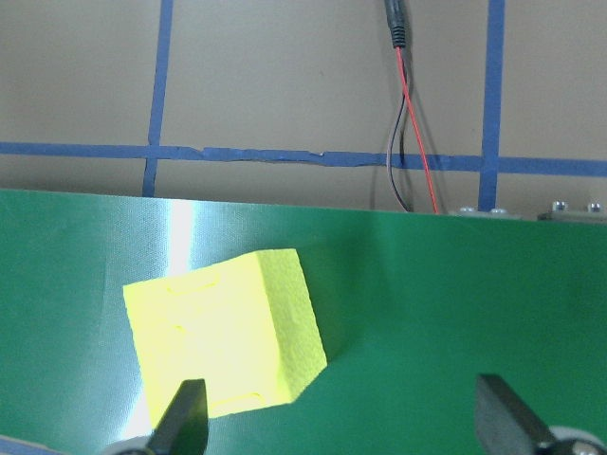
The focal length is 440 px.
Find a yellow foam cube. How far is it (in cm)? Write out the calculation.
Pixel: (227, 334)
Opposite edges: (211, 265), (243, 412)
Size in pixels = √((243 - 211)² + (412 - 265)²) = 150 px
True size ≈ 5.6 cm
Distance from the camera = focal length × true size / size in pixels = 440 × 5.6 / 150 = 16.4 cm
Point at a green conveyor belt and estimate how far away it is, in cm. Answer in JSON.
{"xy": [455, 304], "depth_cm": 20.3}
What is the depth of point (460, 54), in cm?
28.7
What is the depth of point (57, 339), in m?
0.25
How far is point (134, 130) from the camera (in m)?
0.34
